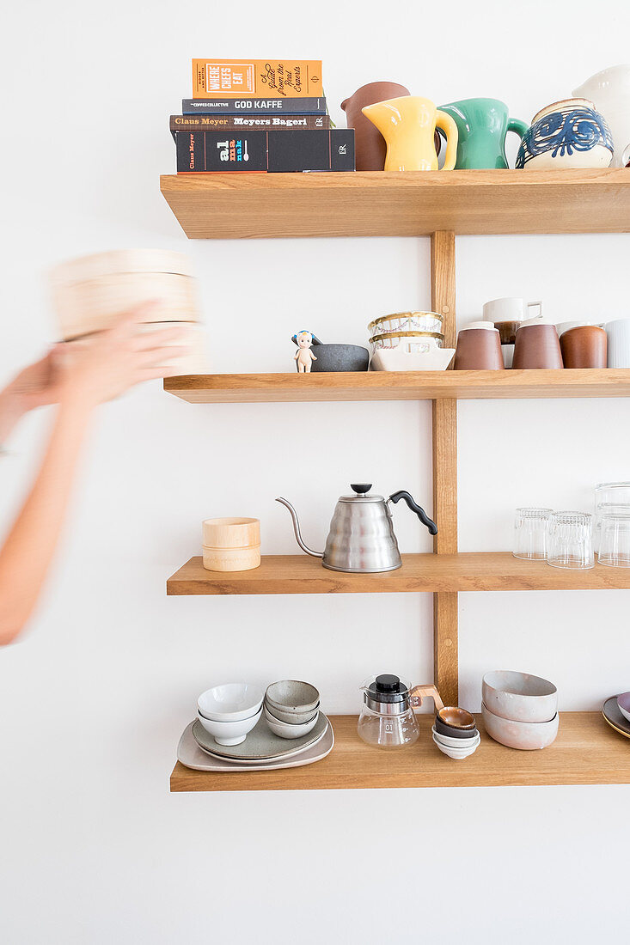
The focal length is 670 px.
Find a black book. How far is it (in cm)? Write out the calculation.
Position in the image: (266, 151)
Edge pixels: (177, 151), (353, 149)
Size in the image = √((353 − 177)² + (151 − 149)²) = 176 px
Real size ≈ 31.0 cm
Distance = focal length × real size ÷ size in the image = 670 × 31.0 ÷ 176 = 118.0 cm
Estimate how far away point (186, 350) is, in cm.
86.9
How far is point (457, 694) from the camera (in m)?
1.440
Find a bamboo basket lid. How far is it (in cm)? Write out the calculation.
Position in the image: (119, 265)
Edge pixels: (49, 274), (189, 259)
Size in the image = √((189 − 49)² + (274 − 259)²) = 141 px
Real size ≈ 17.4 cm
Distance = focal length × real size ÷ size in the image = 670 × 17.4 ÷ 141 = 82.7 cm
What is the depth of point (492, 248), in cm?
142.1
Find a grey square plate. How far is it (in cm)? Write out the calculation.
Position in the image: (259, 742)
Edge pixels: (198, 746), (321, 736)
Size in the image = √((321 − 198)² + (746 − 736)²) = 123 px
Real size ≈ 23.7 cm
Distance = focal length × real size ÷ size in the image = 670 × 23.7 ÷ 123 = 129.1 cm
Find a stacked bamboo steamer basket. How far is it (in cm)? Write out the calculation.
Position in the image: (125, 291)
Edge pixels: (50, 277), (198, 313)
Size in the image = √((198 − 50)² + (313 − 277)²) = 152 px
Real size ≈ 19.0 cm
Distance = focal length × real size ÷ size in the image = 670 × 19.0 ÷ 152 = 83.8 cm
